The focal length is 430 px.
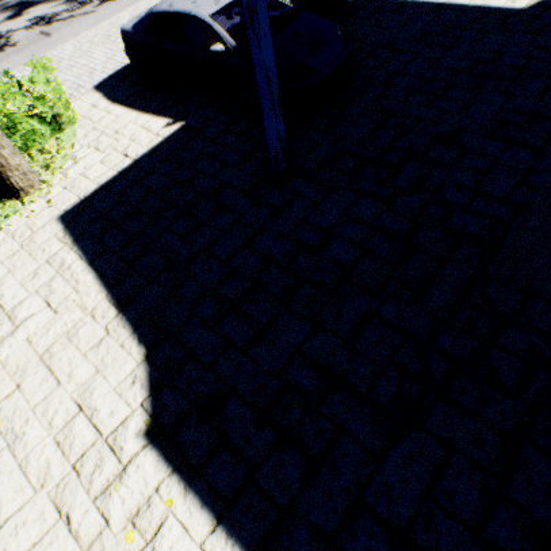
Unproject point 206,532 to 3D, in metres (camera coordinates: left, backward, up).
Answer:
(0.62, -3.91, -2.14)

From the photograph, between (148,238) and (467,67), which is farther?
(467,67)

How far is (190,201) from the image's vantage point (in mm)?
6454

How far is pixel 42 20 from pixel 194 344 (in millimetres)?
14442

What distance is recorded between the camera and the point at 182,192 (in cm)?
660

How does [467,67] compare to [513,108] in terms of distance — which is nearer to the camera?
[513,108]

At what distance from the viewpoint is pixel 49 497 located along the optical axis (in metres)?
4.17

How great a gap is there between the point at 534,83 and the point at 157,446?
7.50m

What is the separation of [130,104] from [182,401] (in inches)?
263

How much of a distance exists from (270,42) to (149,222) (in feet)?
9.94

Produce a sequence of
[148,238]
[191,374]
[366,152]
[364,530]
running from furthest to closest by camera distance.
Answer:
[366,152] > [148,238] > [191,374] > [364,530]

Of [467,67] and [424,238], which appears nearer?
[424,238]

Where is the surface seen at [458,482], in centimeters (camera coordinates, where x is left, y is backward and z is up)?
(-143, -398, -163)

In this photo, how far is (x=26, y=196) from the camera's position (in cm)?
710

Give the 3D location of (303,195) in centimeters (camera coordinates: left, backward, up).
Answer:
(-37, -621, 117)

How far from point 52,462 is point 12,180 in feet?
15.9

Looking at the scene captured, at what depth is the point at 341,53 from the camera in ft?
23.5

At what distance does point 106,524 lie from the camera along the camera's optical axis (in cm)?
400

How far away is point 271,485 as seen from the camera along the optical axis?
4.07m

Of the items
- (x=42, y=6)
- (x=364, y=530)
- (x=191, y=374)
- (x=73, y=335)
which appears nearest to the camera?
(x=364, y=530)

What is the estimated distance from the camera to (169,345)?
5.00 meters

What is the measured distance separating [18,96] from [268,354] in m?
6.94

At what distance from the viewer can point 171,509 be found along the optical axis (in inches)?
159
